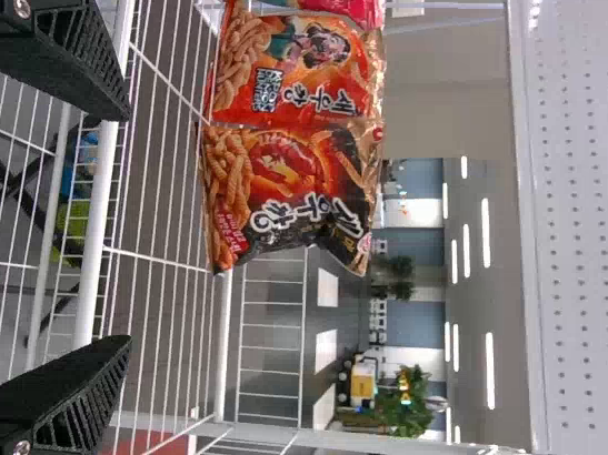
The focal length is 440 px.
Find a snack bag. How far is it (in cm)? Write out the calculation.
Location: (287, 189)
Edge pixels: (206, 193), (374, 198)
Size in pixels = √((374 − 206)² + (198 − 193)²) = 168 px
Physical size ≈ 17.5 cm
Depth = focal length × physical size ÷ size in pixels = 440 × 17.5 ÷ 168 = 45.8 cm
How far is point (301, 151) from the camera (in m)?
0.436
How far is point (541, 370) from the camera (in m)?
0.453
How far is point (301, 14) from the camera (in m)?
0.526
